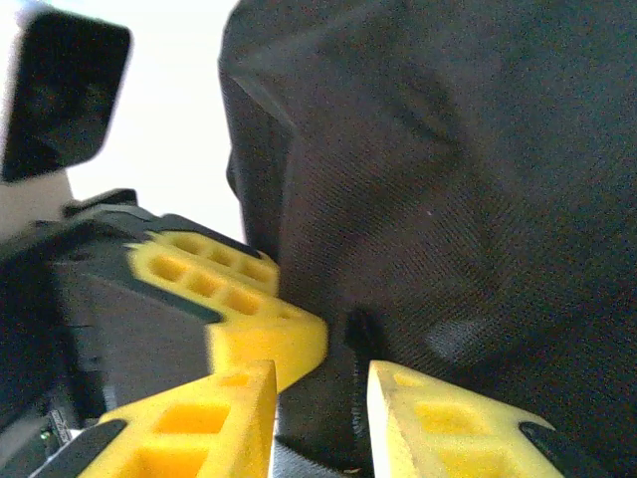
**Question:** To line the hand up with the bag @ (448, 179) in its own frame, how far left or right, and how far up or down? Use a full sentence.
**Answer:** To center the bag @ (448, 179) on the tool axis, the gripper moves 3.1 centimeters right and 4.2 centimeters up.

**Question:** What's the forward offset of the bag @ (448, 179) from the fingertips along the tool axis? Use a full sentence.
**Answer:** Only counting the approach direction, the bag @ (448, 179) is forward of the fingertip plane by 2.6 centimeters.

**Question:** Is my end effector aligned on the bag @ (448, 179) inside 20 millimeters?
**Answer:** No

